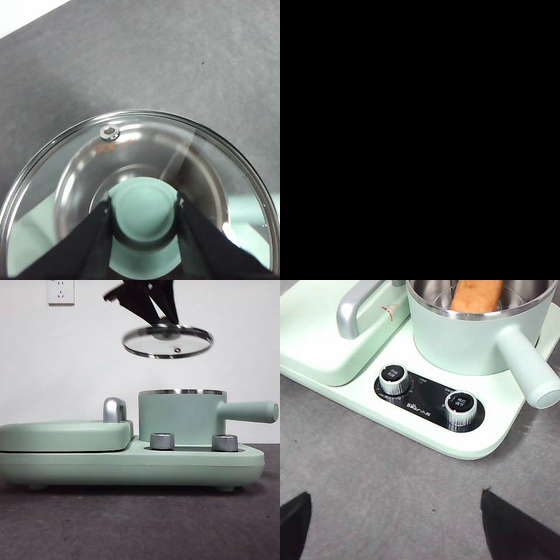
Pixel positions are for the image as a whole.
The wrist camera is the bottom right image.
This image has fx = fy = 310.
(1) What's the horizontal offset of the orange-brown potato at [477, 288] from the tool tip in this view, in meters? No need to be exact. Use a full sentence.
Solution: The side offset from the fingertips to the orange-brown potato at [477, 288] works out to 0.08 meters to the right.
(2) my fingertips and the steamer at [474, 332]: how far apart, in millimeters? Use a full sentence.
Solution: The gap from the gripper tips to the steamer at [474, 332] is around 235 millimeters.
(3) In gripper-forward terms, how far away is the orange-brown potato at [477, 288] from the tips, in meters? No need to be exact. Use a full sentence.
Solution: Along the gripper's pointing direction, the orange-brown potato at [477, 288] lies ahead of the fingertips by 0.24 meters.
